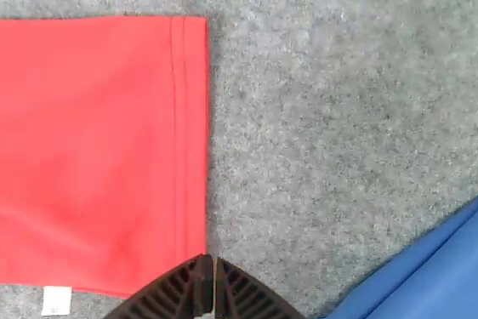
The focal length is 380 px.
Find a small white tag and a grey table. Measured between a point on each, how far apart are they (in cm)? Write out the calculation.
Small white tag: pixel (56, 300), depth ≈ 23.1 cm
Grey table: pixel (340, 127), depth ≈ 23.2 cm
Gap across the image ≈ 20.0 cm
Depth gap = 23.2 - 23.1 = 0.1 cm
Straight-line distance = √(gap across the image² + depth gap²) = √(20.0² + 0.1²) = 20.0 cm
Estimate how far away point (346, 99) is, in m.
0.229
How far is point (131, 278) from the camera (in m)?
0.233
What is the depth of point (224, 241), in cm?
23.5
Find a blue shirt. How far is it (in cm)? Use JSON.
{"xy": [435, 314], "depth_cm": 23.8}
